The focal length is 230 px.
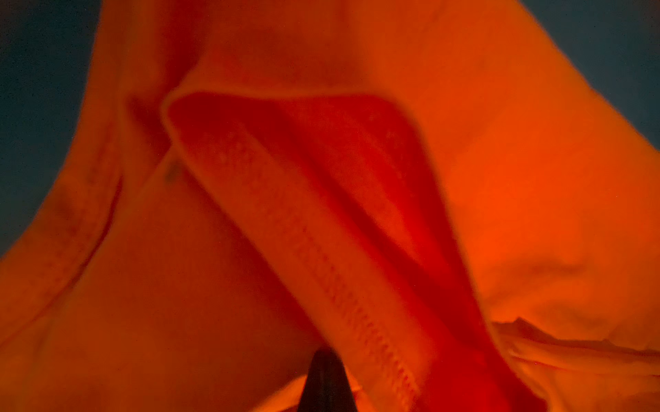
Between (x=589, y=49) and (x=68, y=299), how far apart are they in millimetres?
221

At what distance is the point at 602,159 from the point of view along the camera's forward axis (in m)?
0.108

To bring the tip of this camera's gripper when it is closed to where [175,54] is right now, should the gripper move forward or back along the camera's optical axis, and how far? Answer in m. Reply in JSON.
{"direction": "back", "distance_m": 0.030}

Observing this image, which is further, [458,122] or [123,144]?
[458,122]

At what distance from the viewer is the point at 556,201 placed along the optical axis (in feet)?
0.364

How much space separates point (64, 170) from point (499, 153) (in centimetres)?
15.2

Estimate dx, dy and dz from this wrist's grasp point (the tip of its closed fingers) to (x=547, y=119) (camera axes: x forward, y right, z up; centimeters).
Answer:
(0.4, 9.4, 8.8)

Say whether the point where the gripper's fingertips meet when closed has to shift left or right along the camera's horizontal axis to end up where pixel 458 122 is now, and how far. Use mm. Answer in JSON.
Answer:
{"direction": "right", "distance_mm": 52}

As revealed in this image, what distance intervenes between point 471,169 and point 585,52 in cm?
7.7

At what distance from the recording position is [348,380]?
0.252 ft

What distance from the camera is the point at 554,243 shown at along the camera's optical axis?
0.119 meters

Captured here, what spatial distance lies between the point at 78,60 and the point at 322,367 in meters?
0.113

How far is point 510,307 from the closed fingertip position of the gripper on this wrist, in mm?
101

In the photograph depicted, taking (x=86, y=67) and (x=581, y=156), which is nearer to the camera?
(x=86, y=67)

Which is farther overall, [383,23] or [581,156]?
[581,156]

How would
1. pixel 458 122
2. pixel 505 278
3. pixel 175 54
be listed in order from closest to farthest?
pixel 175 54
pixel 458 122
pixel 505 278

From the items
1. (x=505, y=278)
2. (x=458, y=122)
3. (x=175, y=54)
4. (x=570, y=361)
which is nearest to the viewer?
(x=175, y=54)

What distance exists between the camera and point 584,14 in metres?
0.099

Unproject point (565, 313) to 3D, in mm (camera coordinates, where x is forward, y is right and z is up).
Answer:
(134, 139, -55)

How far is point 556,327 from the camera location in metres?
0.135

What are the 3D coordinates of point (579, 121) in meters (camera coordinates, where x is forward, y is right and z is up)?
(0.101, 0.111, 0.038)

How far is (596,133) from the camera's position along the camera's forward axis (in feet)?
0.342

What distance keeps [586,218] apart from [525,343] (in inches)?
2.73

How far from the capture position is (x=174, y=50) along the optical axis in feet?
0.209

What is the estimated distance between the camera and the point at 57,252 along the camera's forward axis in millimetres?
68

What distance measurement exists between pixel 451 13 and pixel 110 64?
4.16 inches

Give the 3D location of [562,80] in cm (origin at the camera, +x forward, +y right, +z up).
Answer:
(9.6, 9.7, 5.1)
